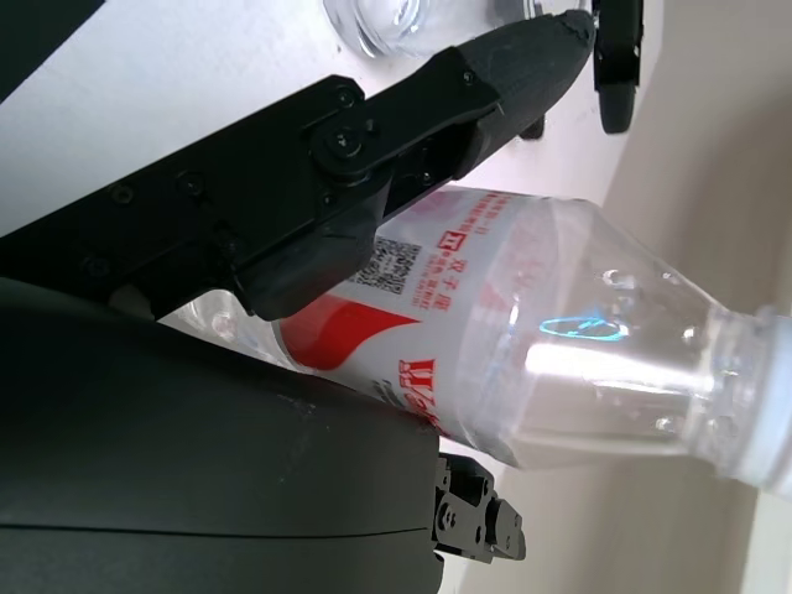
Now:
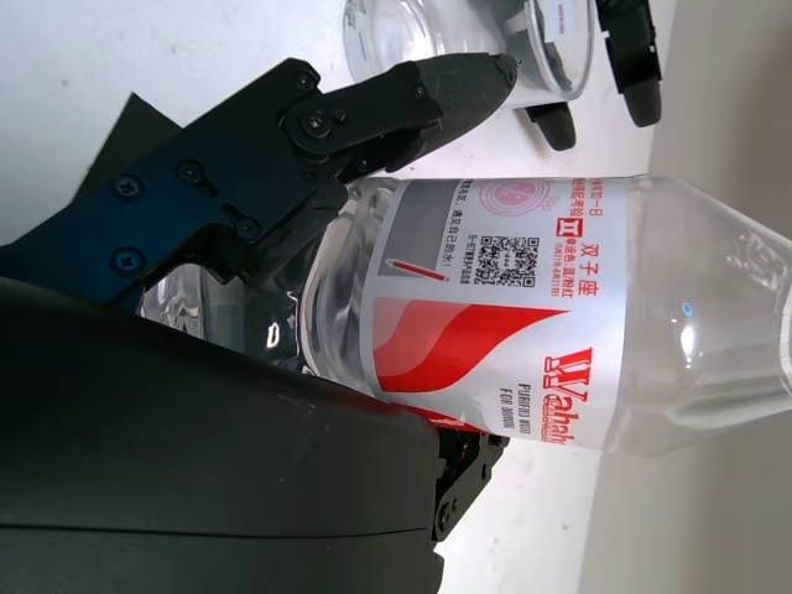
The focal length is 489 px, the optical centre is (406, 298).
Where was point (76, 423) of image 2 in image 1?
on the gripper
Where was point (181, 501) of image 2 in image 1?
on the gripper
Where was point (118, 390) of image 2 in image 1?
on the gripper
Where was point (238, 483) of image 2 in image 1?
on the gripper
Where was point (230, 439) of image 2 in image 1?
on the gripper
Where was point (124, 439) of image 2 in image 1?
on the gripper
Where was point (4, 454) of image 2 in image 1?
on the gripper
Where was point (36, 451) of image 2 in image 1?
on the gripper
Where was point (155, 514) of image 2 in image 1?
on the gripper
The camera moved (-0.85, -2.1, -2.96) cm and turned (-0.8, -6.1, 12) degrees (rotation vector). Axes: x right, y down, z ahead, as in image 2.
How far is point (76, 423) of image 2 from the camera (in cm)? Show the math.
In image 1: it moves with the camera, so can't triangulate
Estimated depth ≈ 4.8 cm
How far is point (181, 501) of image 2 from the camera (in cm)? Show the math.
In image 1: it moves with the camera, so can't triangulate
Estimated depth ≈ 5.5 cm
